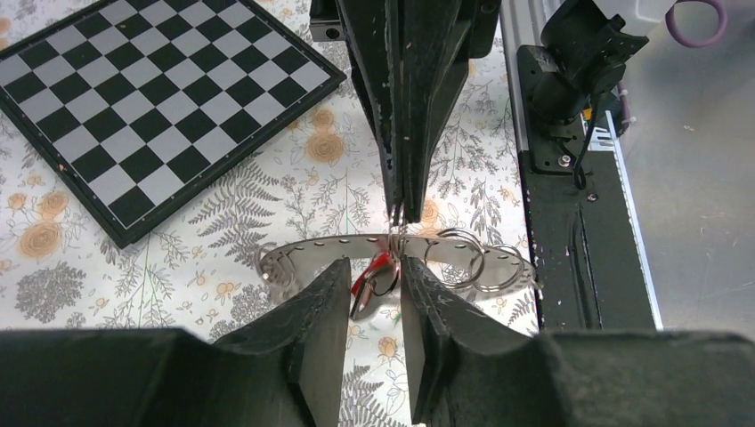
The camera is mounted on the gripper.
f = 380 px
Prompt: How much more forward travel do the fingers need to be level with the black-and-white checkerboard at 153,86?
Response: 0.329 meters.

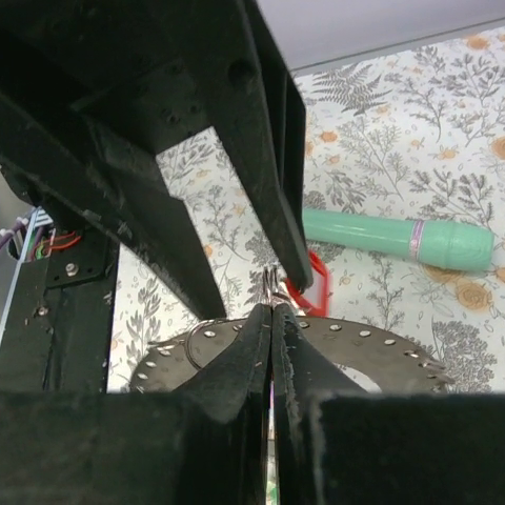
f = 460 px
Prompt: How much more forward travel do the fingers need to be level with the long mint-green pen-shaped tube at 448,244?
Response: 0.186 meters.

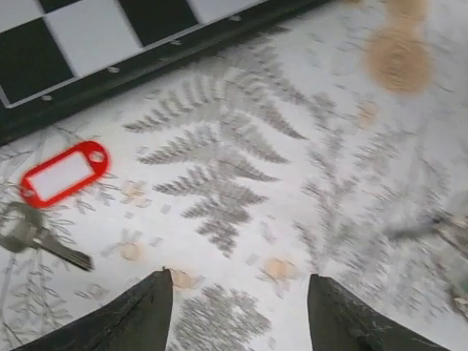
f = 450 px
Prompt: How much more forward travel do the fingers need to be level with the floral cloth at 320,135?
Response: 0.134 meters.

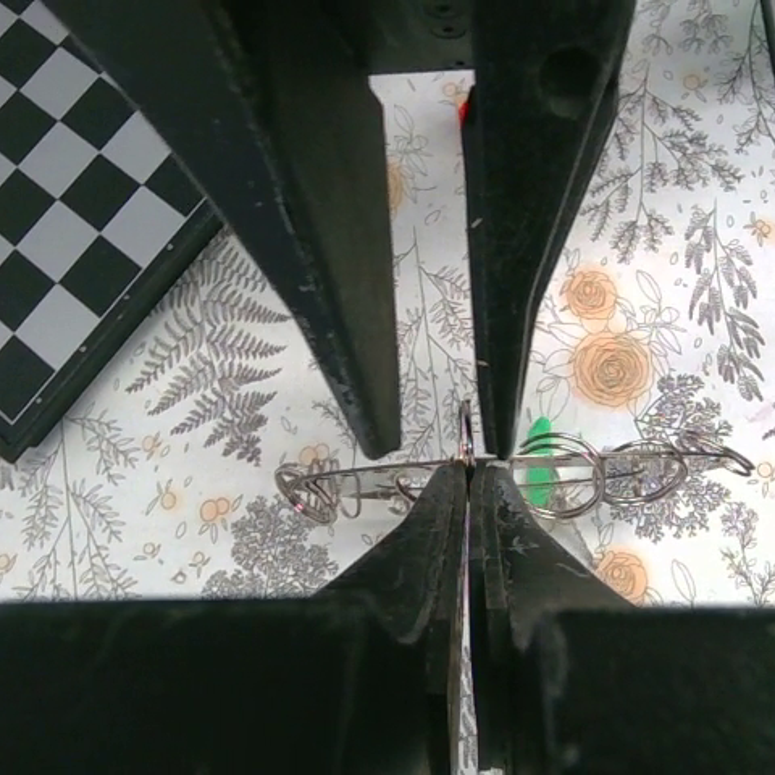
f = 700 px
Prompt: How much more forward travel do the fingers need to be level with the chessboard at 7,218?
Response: 0.246 meters.

